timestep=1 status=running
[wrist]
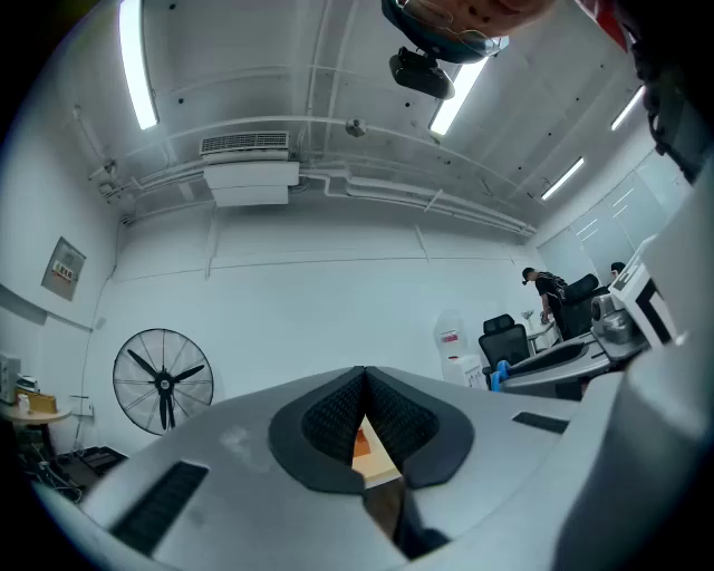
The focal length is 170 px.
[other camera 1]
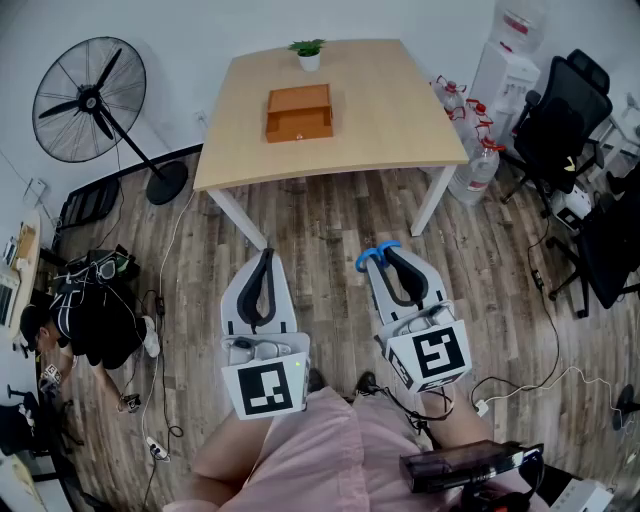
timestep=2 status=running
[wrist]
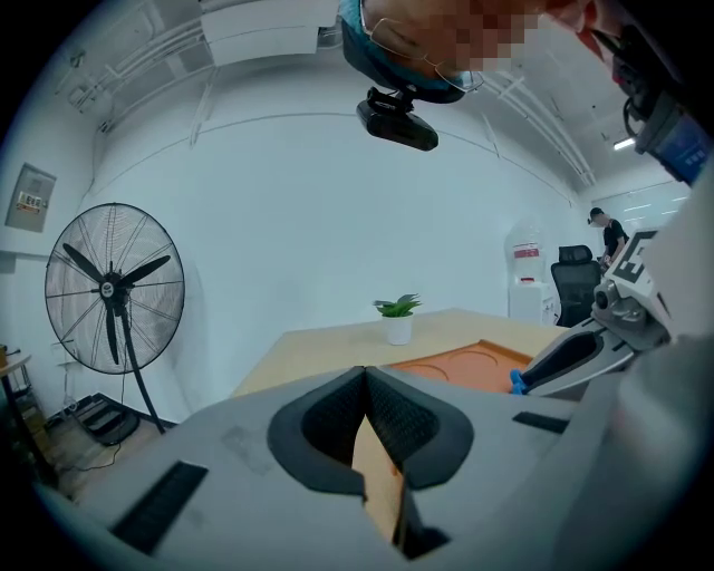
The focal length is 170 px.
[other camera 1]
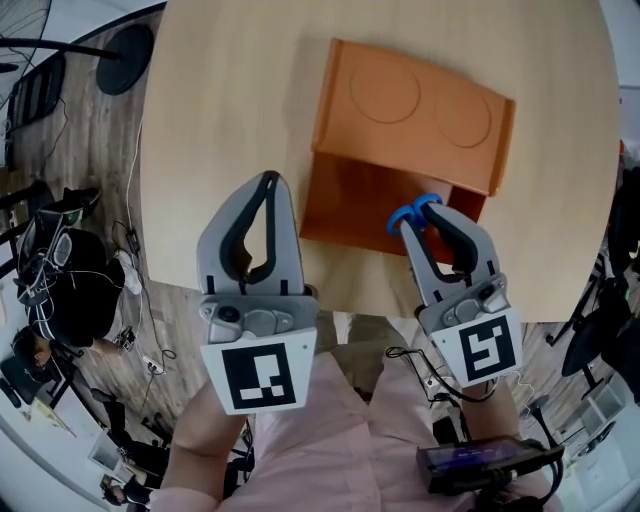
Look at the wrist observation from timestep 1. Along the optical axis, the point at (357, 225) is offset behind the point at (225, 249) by 2.0 ft.
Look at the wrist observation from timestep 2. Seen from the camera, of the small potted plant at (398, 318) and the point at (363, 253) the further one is the point at (363, 253).
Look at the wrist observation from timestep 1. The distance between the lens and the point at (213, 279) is 4.4 ft.
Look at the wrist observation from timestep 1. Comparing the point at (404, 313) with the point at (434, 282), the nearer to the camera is the point at (404, 313).
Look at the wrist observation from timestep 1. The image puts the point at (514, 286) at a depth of 8.7 ft.
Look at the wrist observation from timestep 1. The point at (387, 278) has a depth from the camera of 6.1 ft.
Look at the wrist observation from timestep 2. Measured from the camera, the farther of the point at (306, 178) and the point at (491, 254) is the point at (491, 254).
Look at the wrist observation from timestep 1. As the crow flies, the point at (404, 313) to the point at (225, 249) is 6.6 ft.
